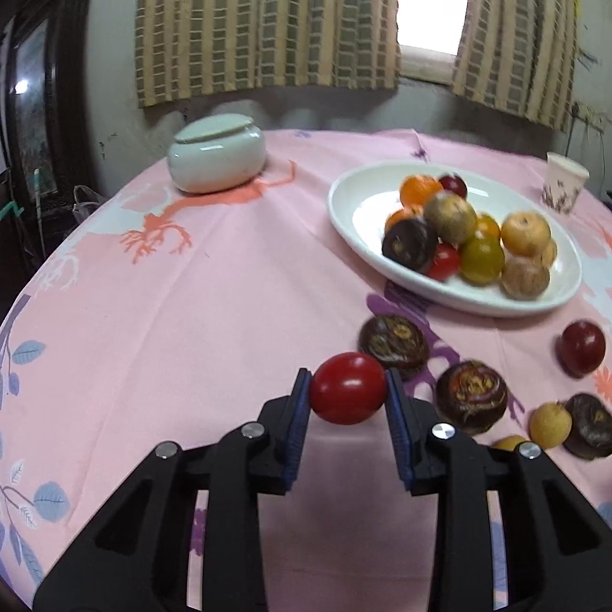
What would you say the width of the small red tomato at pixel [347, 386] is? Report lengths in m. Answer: 0.029 m
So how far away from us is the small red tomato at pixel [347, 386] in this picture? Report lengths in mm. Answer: 103 mm
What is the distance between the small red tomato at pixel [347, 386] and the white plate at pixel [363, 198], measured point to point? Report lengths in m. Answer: 0.234 m
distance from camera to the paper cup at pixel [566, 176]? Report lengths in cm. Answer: 29.3 cm
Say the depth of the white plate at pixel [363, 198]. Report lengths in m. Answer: 0.291 m
